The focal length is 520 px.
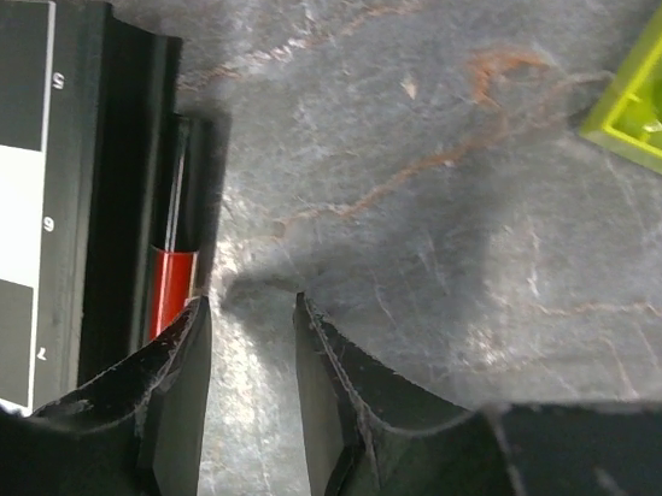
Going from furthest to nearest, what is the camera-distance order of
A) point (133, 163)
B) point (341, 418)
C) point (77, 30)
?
point (133, 163)
point (77, 30)
point (341, 418)

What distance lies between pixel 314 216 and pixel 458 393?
0.207 feet

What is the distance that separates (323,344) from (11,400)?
0.09 m

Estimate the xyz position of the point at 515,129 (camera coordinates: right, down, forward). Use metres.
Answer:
(0.045, -0.029, 0.137)

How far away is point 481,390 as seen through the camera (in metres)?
0.15

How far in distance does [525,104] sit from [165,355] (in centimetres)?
10.4

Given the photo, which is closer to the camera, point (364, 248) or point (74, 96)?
point (74, 96)

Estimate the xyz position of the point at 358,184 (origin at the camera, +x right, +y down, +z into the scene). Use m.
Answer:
(0.007, -0.017, 0.145)

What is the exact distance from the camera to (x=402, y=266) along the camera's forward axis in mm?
147

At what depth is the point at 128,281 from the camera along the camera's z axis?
143 millimetres

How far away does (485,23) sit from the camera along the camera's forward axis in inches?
5.29

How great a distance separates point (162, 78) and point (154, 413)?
0.10 meters

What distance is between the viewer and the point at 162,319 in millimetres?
149

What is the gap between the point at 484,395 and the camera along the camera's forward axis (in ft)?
0.49

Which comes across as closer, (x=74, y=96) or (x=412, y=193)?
(x=74, y=96)

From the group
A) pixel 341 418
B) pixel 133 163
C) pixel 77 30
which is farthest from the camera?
pixel 133 163

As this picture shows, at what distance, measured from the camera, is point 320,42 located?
14.1 cm

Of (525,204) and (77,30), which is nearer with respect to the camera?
(77,30)

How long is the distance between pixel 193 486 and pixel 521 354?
90 millimetres

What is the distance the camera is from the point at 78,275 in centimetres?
12.3

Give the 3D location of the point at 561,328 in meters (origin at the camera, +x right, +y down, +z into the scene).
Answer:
(0.058, 0.021, 0.142)

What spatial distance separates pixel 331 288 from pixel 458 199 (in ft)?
0.14

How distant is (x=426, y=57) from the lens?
0.452ft
